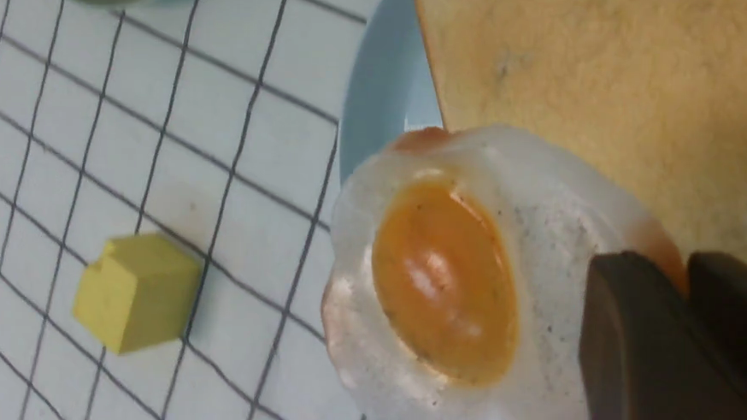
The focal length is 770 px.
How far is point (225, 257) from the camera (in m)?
0.343
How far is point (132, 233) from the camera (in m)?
0.378
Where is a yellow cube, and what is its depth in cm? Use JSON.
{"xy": [139, 284], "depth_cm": 32.7}
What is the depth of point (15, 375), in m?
0.432
